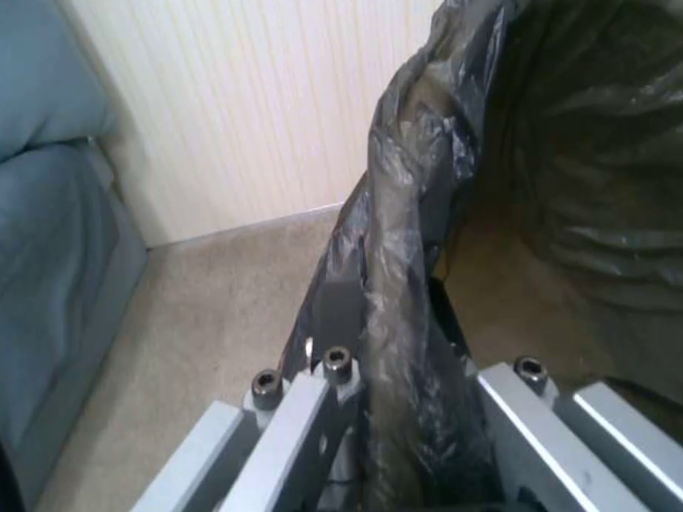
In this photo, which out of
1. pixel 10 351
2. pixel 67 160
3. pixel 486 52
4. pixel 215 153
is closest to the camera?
pixel 486 52

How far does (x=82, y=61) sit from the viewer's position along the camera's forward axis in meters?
0.66

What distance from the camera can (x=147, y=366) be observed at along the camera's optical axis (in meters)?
0.72

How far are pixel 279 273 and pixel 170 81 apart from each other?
0.36 meters

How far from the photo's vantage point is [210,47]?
2.271 ft

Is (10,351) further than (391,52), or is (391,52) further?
(391,52)

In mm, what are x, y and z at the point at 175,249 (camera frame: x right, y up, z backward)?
(-424, 12, -932)

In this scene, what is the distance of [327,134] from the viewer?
798 mm

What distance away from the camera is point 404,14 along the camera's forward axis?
67.3 cm

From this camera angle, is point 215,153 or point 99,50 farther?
point 215,153

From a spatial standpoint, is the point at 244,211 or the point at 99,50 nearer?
the point at 99,50

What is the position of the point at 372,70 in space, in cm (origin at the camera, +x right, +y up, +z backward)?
(6.1, 27.7, -72.7)

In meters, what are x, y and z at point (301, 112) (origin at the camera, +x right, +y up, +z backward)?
(-0.083, 0.226, -0.769)

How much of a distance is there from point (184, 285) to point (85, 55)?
1.277 ft

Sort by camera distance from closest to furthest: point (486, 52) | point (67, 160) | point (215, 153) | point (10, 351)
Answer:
1. point (486, 52)
2. point (10, 351)
3. point (67, 160)
4. point (215, 153)

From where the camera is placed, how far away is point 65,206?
0.64 metres

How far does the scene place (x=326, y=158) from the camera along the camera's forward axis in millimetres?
830

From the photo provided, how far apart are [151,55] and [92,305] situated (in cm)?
37.1

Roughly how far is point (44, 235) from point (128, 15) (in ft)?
1.05

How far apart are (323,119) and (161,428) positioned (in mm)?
542

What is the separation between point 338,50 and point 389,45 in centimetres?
9.7

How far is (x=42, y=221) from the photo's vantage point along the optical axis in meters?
0.59

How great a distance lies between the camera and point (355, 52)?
70.8cm
